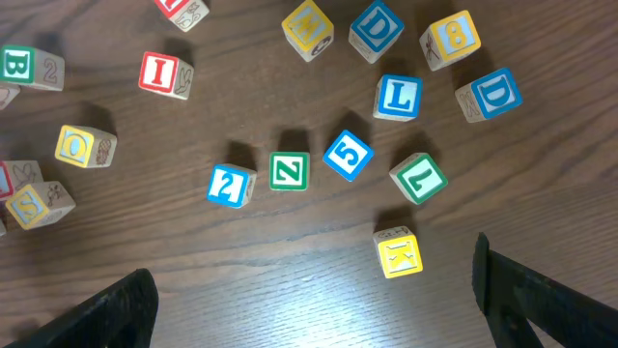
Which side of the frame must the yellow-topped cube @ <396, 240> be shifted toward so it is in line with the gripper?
Left.
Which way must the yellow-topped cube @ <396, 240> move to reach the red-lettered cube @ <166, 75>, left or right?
Left.
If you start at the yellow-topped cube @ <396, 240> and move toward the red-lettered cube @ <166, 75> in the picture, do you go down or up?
Up.
